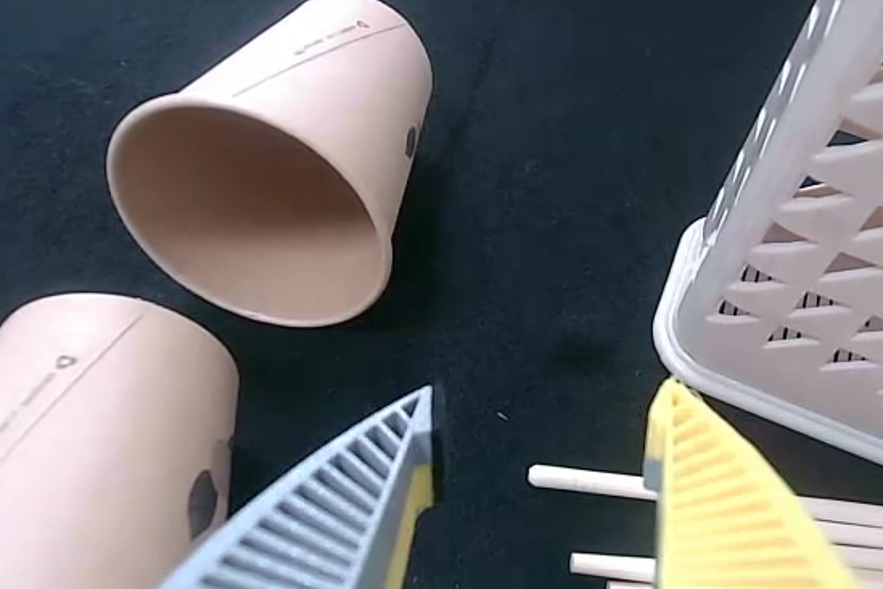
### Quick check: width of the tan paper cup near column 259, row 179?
0.092 metres

